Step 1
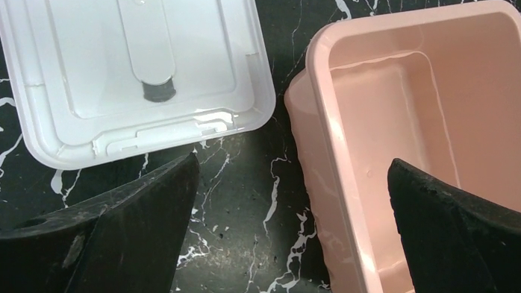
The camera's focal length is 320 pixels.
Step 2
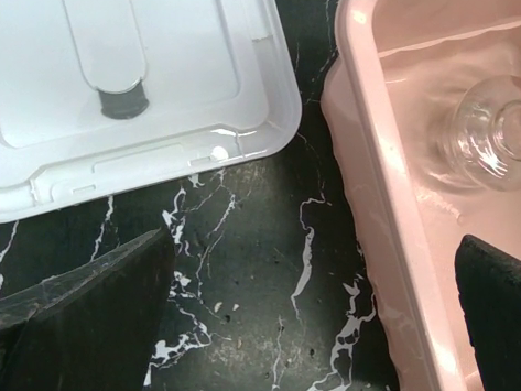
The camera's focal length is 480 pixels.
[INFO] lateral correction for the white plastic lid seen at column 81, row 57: left
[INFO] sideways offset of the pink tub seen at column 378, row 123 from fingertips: 1 inch to the right
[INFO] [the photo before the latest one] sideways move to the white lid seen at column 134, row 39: 6 inches to the left
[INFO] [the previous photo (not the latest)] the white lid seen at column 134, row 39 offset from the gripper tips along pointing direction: 7 inches
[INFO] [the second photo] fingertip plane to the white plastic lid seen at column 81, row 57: 7 inches
